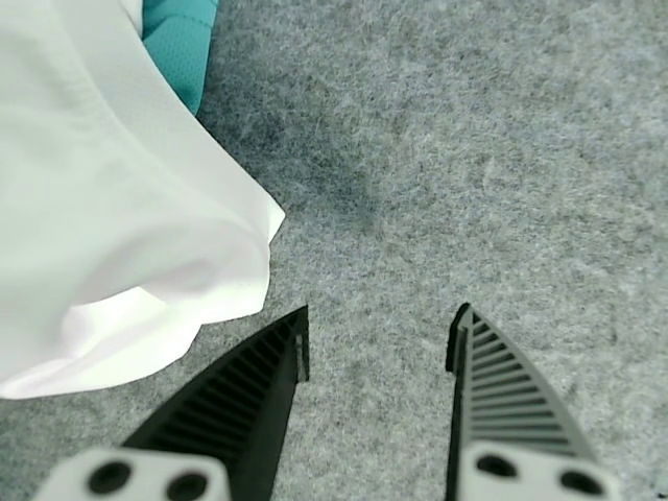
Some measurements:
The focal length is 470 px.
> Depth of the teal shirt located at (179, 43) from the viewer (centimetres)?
12.2 cm
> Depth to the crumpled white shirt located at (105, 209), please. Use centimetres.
10.4 cm
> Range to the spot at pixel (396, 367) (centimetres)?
16.0 cm
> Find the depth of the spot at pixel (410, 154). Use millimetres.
142 mm
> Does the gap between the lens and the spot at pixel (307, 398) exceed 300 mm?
No
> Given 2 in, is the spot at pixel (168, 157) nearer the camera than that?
No
